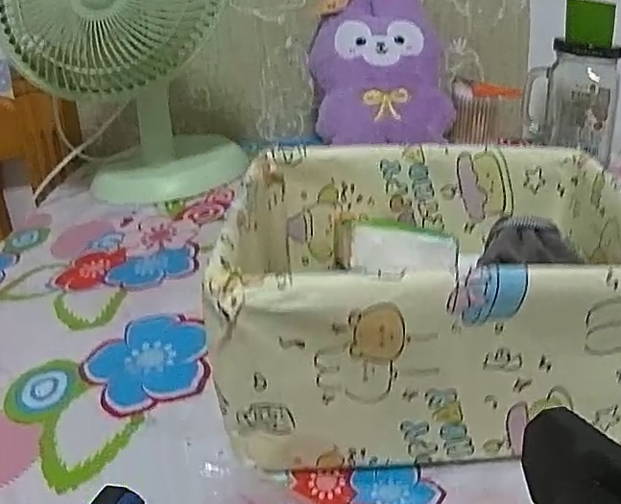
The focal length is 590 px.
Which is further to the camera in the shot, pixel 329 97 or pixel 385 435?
pixel 329 97

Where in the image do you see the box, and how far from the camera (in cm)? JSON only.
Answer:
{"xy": [450, 361], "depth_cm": 20.7}

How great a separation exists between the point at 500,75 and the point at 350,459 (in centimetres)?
56.2

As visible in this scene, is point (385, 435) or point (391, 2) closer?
point (385, 435)

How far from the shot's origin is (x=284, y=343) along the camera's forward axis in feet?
0.67

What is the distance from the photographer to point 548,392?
0.707ft

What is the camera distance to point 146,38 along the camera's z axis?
1.497ft

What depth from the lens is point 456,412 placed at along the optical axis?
0.720 ft

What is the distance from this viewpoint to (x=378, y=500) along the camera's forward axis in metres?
0.23

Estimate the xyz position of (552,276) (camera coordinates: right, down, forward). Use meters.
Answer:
(0.083, 0.008, 0.192)

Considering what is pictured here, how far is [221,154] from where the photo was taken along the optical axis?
0.60 meters

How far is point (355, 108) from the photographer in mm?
561

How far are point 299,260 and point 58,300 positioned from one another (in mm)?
184

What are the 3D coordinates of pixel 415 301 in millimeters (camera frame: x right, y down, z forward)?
(35, 17, 194)

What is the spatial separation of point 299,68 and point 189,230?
0.28 meters

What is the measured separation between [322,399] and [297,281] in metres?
0.05

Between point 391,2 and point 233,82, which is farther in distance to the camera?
point 233,82

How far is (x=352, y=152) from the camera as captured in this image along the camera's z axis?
0.33 m
